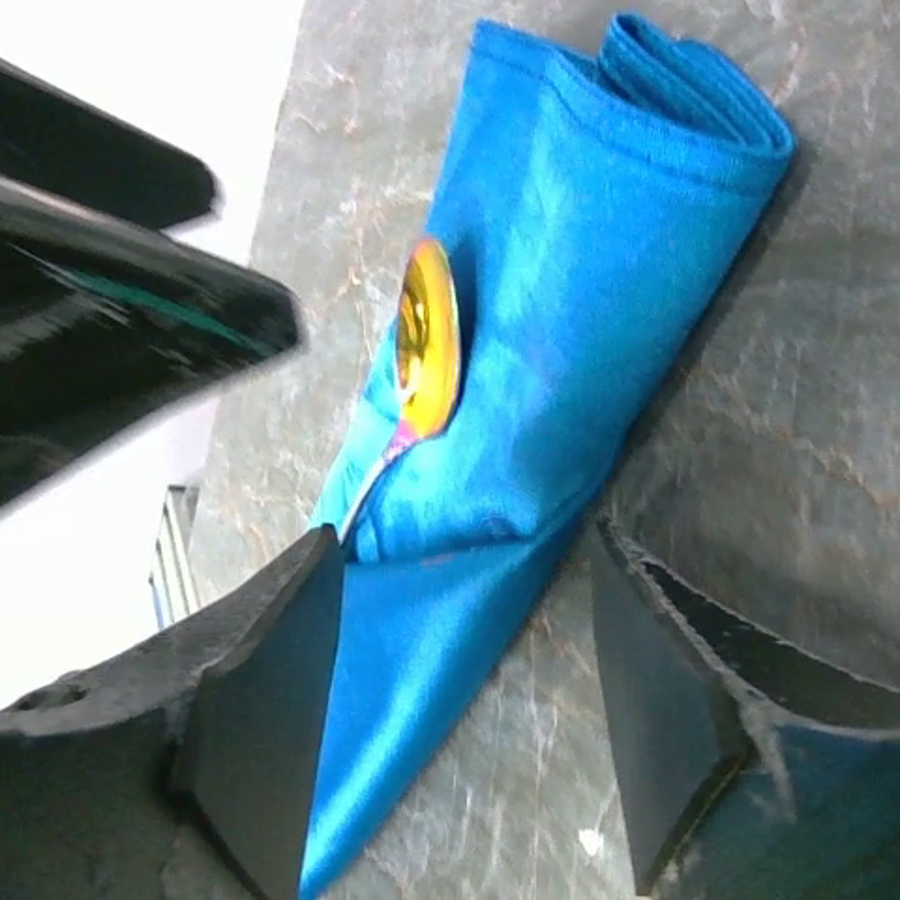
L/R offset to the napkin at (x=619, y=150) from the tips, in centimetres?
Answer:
2.4 centimetres to the right
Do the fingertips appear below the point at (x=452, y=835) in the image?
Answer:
no
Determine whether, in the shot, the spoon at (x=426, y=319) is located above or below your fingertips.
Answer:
above
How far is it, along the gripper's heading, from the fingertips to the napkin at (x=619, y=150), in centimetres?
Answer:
about 3.2 centimetres
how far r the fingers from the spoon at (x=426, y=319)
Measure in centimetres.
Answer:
about 6.5 centimetres
